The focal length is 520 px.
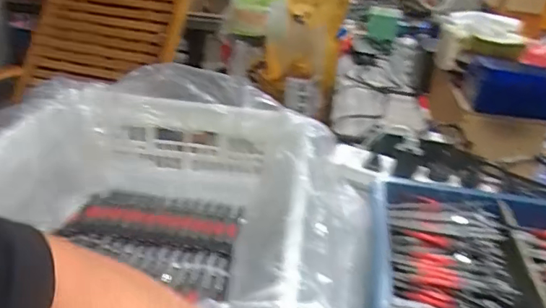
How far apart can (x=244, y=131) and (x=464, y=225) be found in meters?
0.315

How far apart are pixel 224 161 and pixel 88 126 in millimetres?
192

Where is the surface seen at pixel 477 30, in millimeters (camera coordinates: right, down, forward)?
(357, -217, 900)

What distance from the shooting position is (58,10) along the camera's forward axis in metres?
1.587

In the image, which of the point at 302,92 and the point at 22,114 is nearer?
the point at 22,114

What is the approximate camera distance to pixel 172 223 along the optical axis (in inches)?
27.53

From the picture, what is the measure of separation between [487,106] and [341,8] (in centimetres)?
58.6

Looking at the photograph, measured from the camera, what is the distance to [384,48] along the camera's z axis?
1.528 m

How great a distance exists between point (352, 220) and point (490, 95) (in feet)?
1.052

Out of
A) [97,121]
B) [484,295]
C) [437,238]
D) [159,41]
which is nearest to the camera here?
[484,295]

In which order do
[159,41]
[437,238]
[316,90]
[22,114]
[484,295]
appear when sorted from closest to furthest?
[484,295], [437,238], [22,114], [316,90], [159,41]

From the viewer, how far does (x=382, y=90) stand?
3.720 ft

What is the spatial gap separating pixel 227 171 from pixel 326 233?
0.342m

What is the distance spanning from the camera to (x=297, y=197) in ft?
1.573

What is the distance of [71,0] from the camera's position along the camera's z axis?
5.222 ft

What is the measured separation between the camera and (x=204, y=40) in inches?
67.14

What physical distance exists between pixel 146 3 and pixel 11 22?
0.600 m

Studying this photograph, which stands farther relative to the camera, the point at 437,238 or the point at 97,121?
the point at 97,121

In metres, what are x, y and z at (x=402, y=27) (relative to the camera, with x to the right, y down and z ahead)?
(0.375, -0.366, 1.490)

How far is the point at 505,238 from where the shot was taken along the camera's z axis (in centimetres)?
50.8

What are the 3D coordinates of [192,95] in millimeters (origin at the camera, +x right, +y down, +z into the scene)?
(-112, -81, 721)

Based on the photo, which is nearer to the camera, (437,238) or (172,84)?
(437,238)

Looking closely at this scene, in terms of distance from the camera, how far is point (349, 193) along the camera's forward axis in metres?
0.627
